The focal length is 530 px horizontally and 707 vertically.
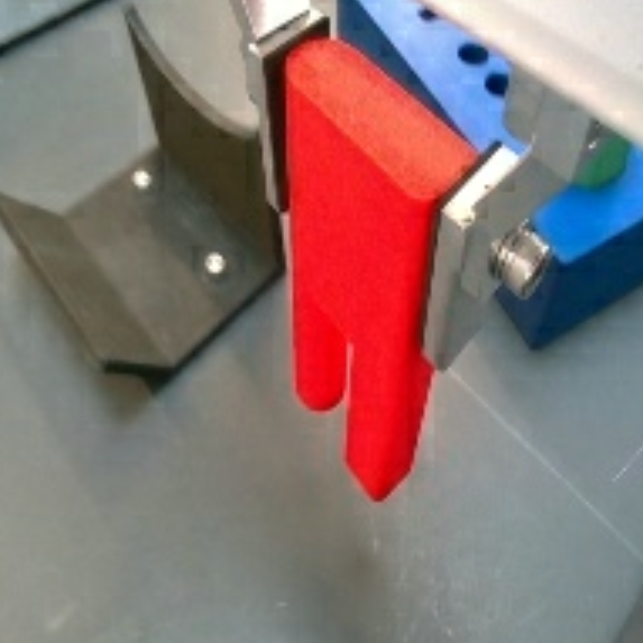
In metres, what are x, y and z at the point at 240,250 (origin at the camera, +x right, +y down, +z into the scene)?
(-0.045, -0.030, 0.300)

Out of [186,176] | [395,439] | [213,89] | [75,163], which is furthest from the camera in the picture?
[213,89]

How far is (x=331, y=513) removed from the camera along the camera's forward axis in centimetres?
23.1

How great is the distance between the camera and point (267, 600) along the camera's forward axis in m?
0.215

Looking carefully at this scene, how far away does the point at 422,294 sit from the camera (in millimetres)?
119

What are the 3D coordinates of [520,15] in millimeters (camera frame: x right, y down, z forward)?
(29, -34, 77)

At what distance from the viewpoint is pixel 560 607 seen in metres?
0.206

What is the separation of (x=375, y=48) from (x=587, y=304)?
0.177 meters

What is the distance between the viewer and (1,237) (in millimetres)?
326

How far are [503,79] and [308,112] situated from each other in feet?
0.707

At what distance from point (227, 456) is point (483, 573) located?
4.78 inches

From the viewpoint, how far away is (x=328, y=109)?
11.8 cm

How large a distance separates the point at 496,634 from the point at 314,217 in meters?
0.151

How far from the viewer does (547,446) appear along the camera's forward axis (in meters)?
0.241

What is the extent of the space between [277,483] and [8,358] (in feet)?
0.513

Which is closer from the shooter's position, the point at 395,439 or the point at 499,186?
the point at 499,186

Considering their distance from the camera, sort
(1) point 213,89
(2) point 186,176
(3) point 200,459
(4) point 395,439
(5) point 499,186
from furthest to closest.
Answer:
1. (1) point 213,89
2. (2) point 186,176
3. (3) point 200,459
4. (4) point 395,439
5. (5) point 499,186

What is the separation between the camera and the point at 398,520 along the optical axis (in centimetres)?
22.8

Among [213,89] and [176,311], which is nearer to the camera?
[176,311]

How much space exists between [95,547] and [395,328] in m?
0.172

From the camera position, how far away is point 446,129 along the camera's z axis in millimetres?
111

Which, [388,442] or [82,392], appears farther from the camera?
[82,392]

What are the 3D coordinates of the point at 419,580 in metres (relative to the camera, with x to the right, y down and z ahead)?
(0.041, 0.082, 0.215)
